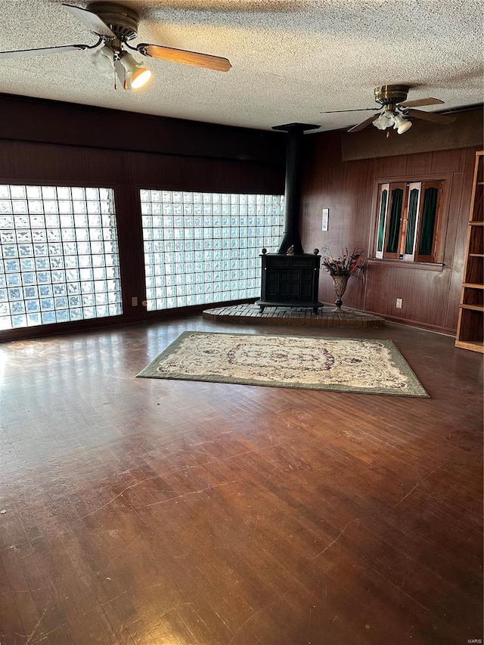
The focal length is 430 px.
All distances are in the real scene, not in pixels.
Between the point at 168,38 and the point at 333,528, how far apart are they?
10.6 ft

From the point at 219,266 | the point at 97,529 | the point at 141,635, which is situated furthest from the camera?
the point at 219,266

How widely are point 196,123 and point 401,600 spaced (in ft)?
19.6

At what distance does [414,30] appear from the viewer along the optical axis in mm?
2711

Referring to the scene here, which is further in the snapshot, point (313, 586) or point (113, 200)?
point (113, 200)

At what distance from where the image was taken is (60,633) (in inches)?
62.2

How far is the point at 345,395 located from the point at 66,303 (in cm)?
376

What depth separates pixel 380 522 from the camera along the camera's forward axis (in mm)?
2162

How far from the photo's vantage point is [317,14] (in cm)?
251

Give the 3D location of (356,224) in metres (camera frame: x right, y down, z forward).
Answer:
(1.74, -1.48, 6.52)

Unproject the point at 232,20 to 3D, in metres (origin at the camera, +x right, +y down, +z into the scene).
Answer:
(-0.06, -1.83, 2.61)

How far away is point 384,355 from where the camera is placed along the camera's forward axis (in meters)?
4.66

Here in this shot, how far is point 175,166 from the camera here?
20.1ft

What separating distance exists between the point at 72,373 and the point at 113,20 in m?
2.92

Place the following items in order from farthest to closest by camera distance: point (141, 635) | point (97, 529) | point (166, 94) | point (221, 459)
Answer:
point (166, 94)
point (221, 459)
point (97, 529)
point (141, 635)

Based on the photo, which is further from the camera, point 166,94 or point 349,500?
point 166,94

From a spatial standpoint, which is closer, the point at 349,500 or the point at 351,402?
the point at 349,500

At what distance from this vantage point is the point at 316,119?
5699 millimetres

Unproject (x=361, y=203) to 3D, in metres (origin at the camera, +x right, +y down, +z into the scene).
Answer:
(1.78, -1.77, 6.40)

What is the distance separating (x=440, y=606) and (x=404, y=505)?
60cm

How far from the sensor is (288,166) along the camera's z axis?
6.44m

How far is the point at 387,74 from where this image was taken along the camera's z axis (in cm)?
370

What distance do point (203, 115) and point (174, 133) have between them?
0.54m
